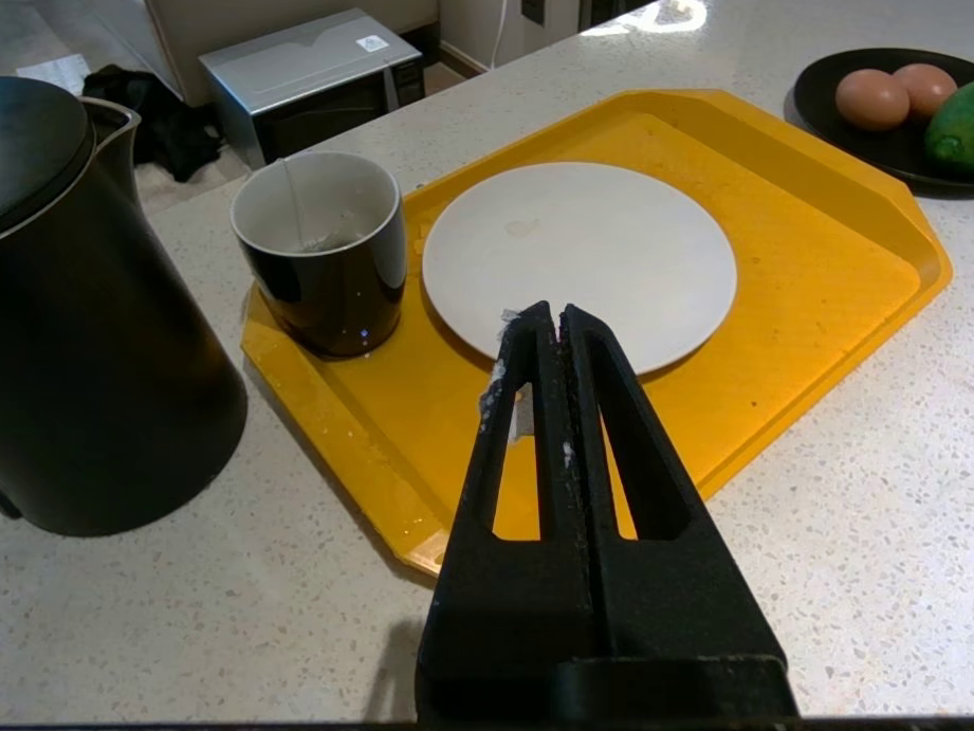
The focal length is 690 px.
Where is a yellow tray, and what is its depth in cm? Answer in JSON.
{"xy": [842, 258], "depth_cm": 47.8}
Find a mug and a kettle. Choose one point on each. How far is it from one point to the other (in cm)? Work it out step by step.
Mug: at (315, 211), depth ≈ 40.6 cm
Kettle: at (10, 316), depth ≈ 25.3 cm
Difference in the image plane ≈ 10.3 cm
Depth difference = 40.6 - 25.3 = 15.3 cm
Distance = √(difference in the image plane² + depth difference²) = √(10.3² + 15.3²) = 18.4 cm
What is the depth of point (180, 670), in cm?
31.2
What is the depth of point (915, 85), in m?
0.545
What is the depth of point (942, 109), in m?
0.505
